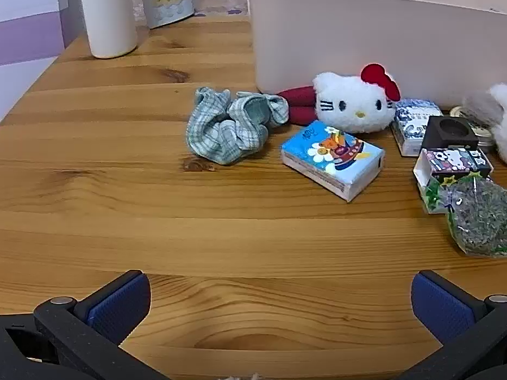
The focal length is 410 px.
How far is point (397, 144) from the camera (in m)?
0.34
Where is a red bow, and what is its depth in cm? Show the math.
Pixel: (380, 80)
Edges: (364, 67), (399, 92)
Apparent size = √((399 - 364)² + (92 - 67)²) = 43 px
True size ≈ 3.6 cm
Distance from the camera = focal length · true size / apparent size = 410 · 3.6 / 43 = 34.3 cm
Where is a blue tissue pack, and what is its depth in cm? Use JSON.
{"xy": [332, 159], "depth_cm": 28.7}
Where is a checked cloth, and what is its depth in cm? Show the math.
Pixel: (231, 123)
Edges: (187, 122), (269, 132)
Apparent size = √((269 - 187)² + (132 - 122)²) = 83 px
True size ≈ 6.6 cm
Distance from the camera = focal length · true size / apparent size = 410 · 6.6 / 83 = 32.6 cm
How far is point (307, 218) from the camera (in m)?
0.28
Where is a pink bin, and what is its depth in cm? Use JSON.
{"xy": [381, 28], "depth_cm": 31.1}
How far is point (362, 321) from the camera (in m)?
0.21
